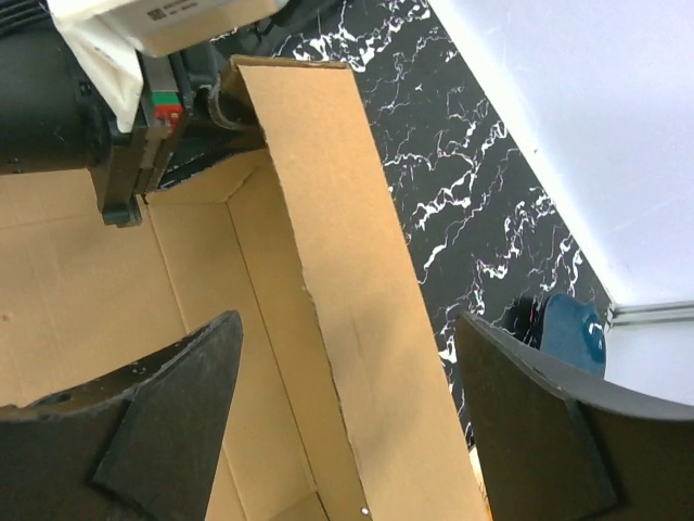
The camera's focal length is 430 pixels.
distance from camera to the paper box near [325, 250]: 17.5 cm
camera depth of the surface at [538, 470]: 8.3 cm
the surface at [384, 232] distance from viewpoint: 19.4 cm
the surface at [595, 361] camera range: 61.4 cm
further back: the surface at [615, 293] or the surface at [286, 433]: the surface at [615, 293]
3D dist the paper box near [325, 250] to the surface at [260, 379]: 20.9 cm
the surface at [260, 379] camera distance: 34.8 cm
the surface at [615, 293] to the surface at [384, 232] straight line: 73.7 cm
